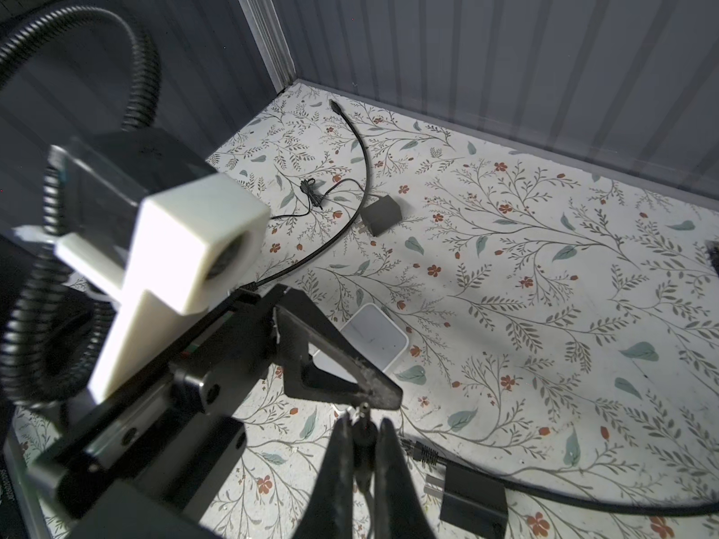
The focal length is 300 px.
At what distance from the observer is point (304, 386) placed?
183 millimetres

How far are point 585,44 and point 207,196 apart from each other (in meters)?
0.47

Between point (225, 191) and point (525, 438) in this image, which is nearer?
point (225, 191)

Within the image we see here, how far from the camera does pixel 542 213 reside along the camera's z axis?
0.39 metres

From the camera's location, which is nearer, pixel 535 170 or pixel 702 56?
pixel 702 56

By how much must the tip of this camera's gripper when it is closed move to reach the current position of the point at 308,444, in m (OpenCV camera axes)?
(-0.053, 0.122, 0.224)

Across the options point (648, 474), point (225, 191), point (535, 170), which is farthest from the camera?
point (535, 170)

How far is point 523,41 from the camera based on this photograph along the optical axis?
0.39 metres

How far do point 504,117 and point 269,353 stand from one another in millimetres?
496

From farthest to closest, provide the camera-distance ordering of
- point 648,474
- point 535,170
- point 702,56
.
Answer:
point 535,170 → point 702,56 → point 648,474

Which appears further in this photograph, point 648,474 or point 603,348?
point 603,348

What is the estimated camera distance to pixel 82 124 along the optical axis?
0.51 meters

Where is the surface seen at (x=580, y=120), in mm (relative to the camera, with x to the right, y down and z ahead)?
(307, -194, 409)

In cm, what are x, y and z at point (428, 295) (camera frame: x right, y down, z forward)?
(8.5, 3.0, 37.1)

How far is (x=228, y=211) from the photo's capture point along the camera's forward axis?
86mm

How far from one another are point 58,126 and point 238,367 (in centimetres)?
59.6

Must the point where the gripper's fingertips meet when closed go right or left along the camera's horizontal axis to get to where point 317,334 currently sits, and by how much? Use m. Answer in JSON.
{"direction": "left", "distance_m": 0.022}

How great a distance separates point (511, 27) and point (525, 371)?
0.40 m

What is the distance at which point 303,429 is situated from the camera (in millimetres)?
328

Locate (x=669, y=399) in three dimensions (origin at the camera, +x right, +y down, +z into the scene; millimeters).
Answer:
(284, 111, 274)

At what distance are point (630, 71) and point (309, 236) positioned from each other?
43.9cm

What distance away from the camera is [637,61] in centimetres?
32.9

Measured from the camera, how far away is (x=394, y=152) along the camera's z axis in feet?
1.67

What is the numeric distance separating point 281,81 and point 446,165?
1.666 feet

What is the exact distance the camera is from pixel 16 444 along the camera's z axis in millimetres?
388

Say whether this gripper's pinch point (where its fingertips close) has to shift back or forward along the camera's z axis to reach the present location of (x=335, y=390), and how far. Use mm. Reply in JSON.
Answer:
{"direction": "forward", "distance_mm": 81}

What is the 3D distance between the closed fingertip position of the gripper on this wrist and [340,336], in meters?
0.07
